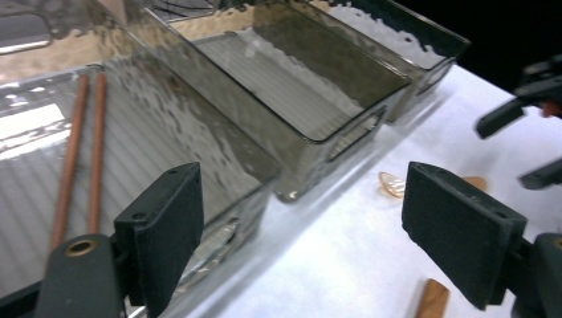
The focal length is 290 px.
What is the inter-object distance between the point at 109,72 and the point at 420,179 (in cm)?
32.3

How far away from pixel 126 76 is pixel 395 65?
0.897 ft

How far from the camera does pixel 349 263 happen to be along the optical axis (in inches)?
8.62

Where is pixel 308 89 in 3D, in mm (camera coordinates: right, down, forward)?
(34, -87, 359)

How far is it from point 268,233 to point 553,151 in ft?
1.36

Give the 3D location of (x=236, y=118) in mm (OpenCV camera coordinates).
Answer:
(-36, -33, 233)

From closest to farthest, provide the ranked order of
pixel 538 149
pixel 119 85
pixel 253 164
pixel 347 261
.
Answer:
1. pixel 253 164
2. pixel 347 261
3. pixel 119 85
4. pixel 538 149

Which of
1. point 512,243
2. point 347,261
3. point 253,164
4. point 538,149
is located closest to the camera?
point 512,243

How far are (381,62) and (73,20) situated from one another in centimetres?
29.7

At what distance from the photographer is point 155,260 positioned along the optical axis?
2.60 inches

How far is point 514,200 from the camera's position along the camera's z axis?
30.5 cm

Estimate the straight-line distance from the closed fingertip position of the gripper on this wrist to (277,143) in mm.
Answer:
100

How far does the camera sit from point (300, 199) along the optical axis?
24.9 centimetres

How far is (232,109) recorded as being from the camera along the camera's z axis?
232mm

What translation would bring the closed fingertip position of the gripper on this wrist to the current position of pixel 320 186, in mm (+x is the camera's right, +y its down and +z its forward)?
(26, 17, 150)

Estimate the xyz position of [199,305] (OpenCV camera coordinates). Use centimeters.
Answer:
(-5.1, 9.1, 17.9)

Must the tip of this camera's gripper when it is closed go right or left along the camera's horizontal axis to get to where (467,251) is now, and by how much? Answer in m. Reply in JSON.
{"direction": "right", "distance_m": 0.038}

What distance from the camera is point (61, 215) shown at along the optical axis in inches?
7.62

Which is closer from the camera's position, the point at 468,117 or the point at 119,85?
the point at 119,85

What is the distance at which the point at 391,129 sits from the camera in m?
0.34

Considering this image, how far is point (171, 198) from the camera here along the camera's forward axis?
0.07 meters

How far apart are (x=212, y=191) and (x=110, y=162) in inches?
3.40

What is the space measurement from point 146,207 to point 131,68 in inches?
9.07

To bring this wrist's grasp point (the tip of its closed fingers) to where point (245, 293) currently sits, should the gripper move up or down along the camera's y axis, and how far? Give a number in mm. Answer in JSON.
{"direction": "down", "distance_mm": 81}

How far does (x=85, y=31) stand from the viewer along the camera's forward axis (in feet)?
0.92

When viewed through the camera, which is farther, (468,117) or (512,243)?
(468,117)
